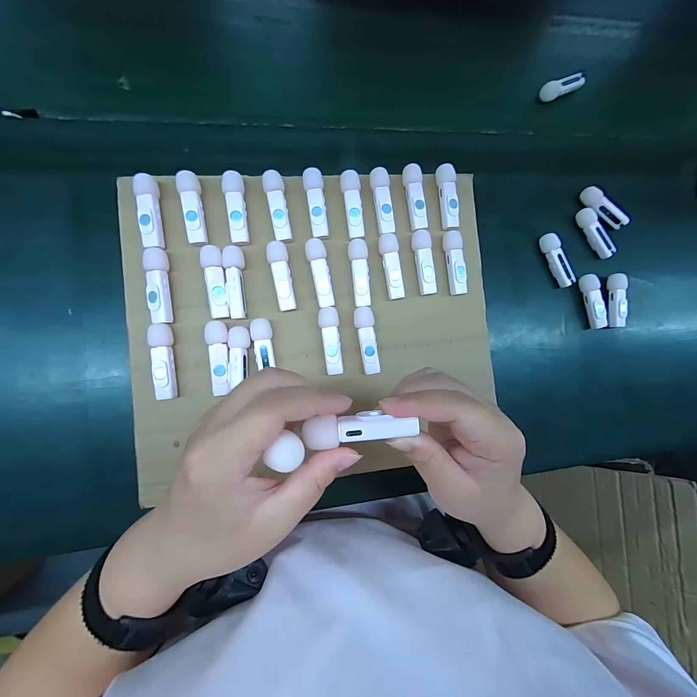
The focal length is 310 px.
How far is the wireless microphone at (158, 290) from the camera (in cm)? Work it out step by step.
Edges: (154, 247), (160, 323)
Real span across the view ≈ 6.8 cm
Span in the image = √((160 − 154)² + (323 − 247)²) = 76 px
Depth = focal length × real span / span in the image = 310 × 6.8 / 76 = 27.7 cm
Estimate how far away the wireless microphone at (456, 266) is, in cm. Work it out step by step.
Edges: (450, 230), (459, 294)
Real span across the view ≈ 6.7 cm
Span in the image = √((459 − 450)² + (294 − 230)²) = 65 px
Depth = focal length × real span / span in the image = 310 × 6.7 / 65 = 32.0 cm
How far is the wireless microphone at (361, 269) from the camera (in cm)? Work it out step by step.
Edges: (356, 238), (364, 306)
Real span across the view ≈ 6.7 cm
Span in the image = √((364 − 356)² + (306 − 238)²) = 68 px
Depth = focal length × real span / span in the image = 310 × 6.7 / 68 = 30.5 cm
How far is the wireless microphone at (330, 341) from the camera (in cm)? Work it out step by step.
Edges: (327, 307), (334, 375)
Real span across the view ≈ 6.6 cm
Span in the image = √((334 − 327)² + (375 − 307)²) = 68 px
Depth = focal length × real span / span in the image = 310 × 6.6 / 68 = 30.1 cm
